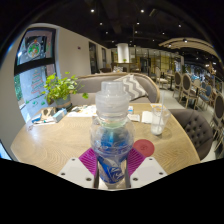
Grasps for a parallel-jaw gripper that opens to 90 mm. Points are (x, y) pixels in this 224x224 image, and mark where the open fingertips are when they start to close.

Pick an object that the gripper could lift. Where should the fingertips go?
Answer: [[156, 105], [168, 108]]

